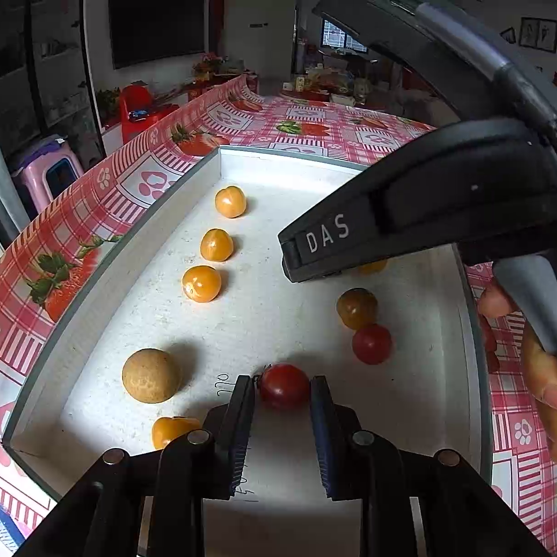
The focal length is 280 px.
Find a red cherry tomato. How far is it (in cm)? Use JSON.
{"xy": [284, 386], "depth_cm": 11.3}
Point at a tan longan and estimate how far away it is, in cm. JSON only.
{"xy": [151, 375], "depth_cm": 10.9}
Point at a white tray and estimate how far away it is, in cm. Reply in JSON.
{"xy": [52, 338], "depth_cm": 10.6}
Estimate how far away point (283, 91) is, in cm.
155.2
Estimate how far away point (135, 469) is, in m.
0.064
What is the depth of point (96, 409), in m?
0.117
